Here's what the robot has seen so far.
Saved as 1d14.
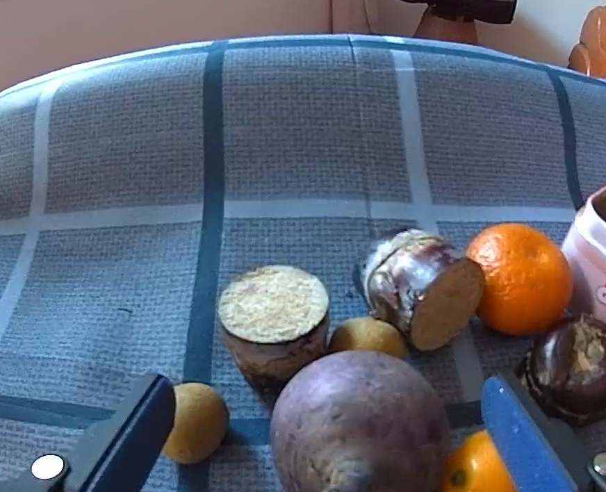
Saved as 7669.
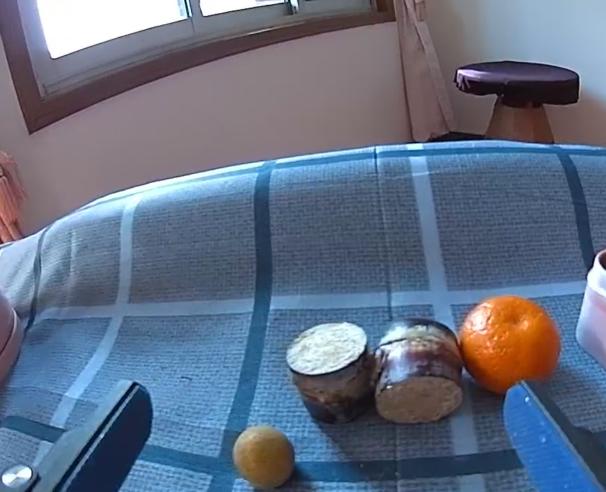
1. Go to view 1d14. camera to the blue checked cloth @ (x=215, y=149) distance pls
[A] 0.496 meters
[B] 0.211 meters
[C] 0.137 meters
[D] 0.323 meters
B
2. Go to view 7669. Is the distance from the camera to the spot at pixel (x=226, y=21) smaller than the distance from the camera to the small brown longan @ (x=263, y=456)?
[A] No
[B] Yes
A
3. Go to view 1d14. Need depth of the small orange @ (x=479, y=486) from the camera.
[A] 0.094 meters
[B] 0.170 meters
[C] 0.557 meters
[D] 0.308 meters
A
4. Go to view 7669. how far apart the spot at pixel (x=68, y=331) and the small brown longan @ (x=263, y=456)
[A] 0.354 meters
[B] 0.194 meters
B
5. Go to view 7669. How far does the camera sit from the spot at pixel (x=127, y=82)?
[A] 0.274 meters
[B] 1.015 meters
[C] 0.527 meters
B
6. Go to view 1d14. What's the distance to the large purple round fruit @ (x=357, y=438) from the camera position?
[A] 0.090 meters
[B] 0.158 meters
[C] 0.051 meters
A
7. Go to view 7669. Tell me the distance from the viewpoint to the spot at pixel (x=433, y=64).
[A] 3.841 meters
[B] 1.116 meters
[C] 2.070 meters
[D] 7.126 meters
C
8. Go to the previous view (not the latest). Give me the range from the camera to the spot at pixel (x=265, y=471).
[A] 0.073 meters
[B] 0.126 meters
B
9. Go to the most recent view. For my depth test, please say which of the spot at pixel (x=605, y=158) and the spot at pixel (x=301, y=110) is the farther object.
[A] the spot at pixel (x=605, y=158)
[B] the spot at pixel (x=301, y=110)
B
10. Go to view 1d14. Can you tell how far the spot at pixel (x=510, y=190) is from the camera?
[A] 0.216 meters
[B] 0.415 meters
A
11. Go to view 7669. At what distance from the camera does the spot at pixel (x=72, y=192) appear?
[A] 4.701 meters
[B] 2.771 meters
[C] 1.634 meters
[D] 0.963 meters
D
